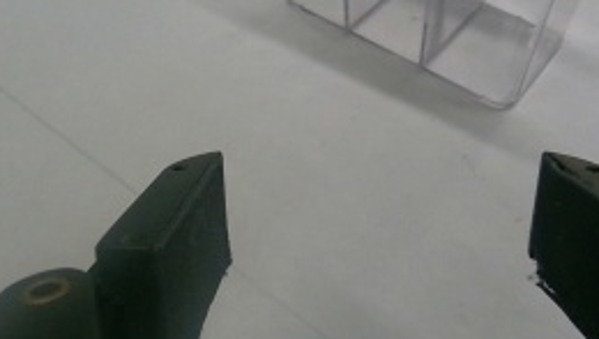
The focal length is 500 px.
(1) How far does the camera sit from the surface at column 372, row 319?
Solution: 6.4 inches
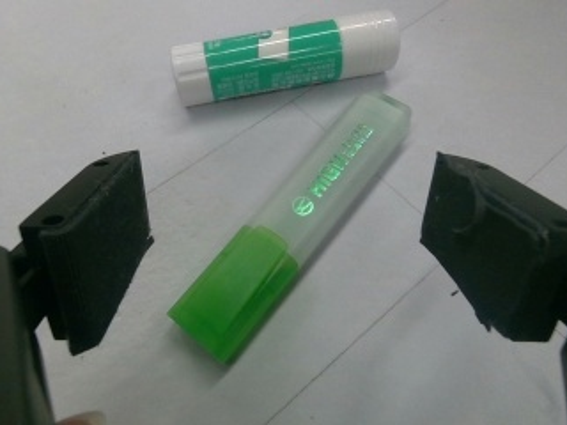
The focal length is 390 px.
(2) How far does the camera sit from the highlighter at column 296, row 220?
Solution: 5.2 inches
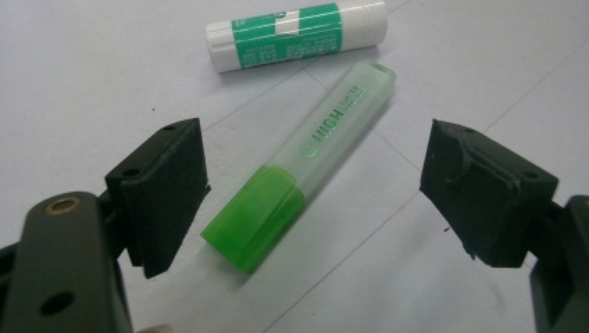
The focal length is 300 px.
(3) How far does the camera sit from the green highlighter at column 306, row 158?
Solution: 5.2 inches
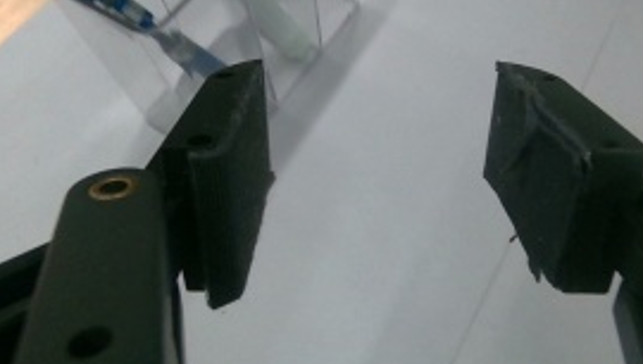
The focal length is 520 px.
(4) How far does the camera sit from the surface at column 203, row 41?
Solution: 7.4 inches
